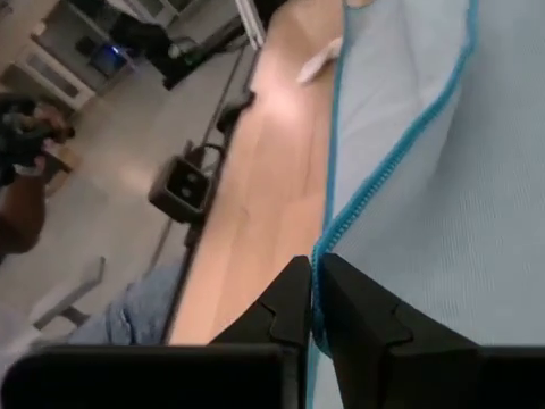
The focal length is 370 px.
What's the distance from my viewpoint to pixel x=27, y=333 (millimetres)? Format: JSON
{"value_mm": 728}
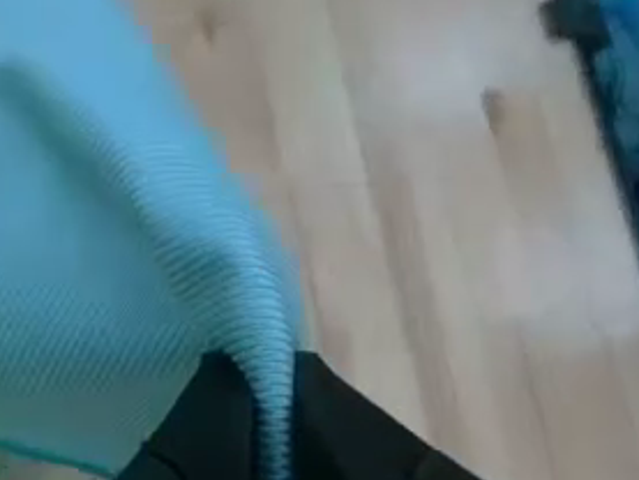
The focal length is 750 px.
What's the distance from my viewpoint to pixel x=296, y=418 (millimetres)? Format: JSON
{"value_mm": 87}
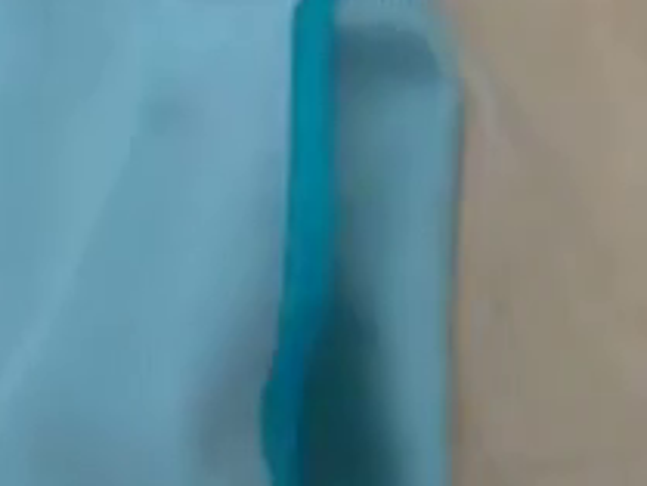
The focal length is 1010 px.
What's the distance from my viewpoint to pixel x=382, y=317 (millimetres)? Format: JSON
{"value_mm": 159}
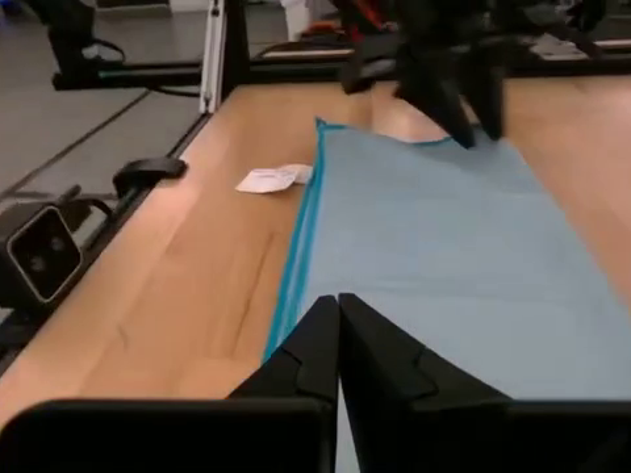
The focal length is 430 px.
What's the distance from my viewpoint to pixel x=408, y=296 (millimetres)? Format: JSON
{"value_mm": 236}
